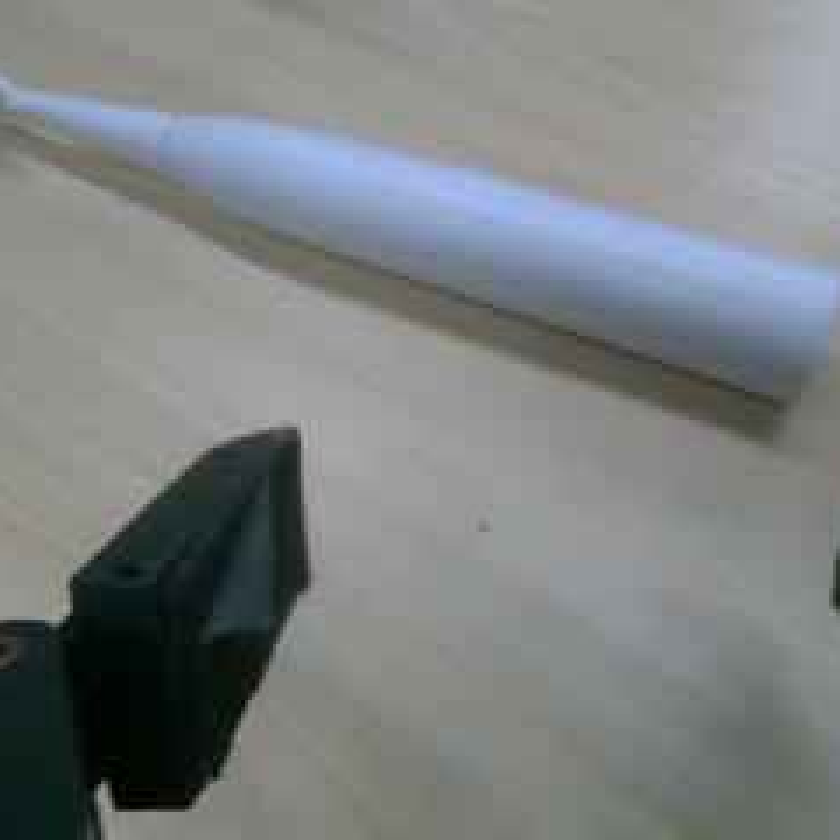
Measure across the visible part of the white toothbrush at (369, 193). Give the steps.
Physical size ≈ 2.4 cm
Opposite edges: (348, 258), (383, 152)
Size in the image = √((383 - 348)² + (258 - 152)²) = 112 px
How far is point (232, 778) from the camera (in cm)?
12.4
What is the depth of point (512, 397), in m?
0.16
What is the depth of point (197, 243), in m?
0.18
